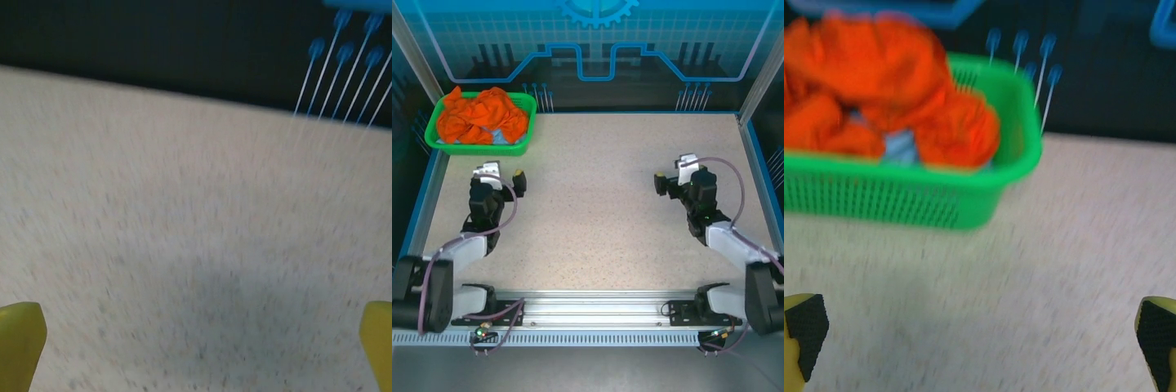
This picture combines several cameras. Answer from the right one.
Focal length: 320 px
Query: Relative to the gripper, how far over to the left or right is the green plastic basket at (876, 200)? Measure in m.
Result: left: 0.089
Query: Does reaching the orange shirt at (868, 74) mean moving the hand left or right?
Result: left
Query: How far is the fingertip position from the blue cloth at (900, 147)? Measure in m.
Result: 0.260
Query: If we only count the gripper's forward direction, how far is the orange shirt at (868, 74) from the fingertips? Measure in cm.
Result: 23.9
